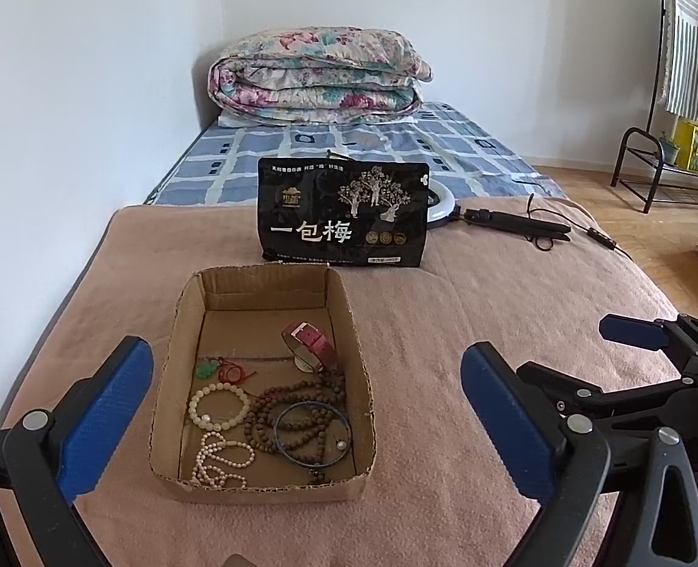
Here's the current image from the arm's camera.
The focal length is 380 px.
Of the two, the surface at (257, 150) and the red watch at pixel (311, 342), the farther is the surface at (257, 150).
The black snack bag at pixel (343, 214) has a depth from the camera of 51.2 centimetres.
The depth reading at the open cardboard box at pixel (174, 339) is 33.6 centimetres.
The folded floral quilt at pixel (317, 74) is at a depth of 107.3 centimetres.
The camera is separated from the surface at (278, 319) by 44.5 centimetres.
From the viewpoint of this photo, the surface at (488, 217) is 64.1 centimetres away.
